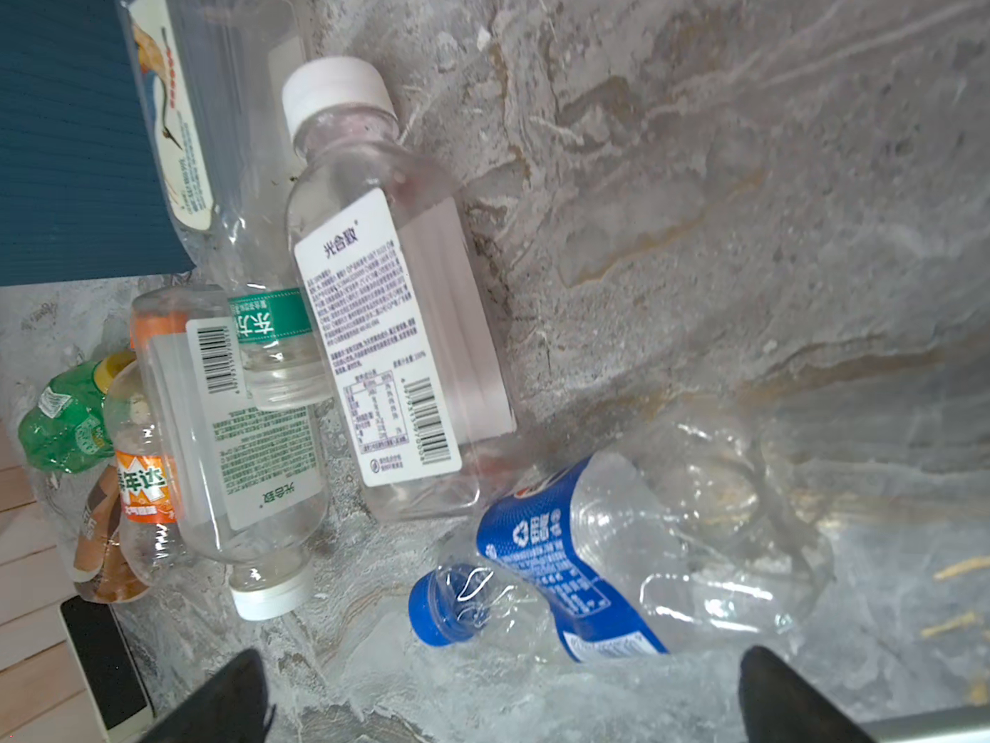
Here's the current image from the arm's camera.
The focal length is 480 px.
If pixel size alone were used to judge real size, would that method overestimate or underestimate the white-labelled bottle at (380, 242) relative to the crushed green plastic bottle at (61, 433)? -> overestimate
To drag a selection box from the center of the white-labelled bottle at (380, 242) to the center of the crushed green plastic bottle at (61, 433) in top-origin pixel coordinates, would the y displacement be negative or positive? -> positive
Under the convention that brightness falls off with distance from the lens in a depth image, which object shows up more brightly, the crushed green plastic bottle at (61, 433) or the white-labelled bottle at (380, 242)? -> the white-labelled bottle
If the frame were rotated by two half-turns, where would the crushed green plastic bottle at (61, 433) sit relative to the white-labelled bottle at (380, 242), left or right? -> left
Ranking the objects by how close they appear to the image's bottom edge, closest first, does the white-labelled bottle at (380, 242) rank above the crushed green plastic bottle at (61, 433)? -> no
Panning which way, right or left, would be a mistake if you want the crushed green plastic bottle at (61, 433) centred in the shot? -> right
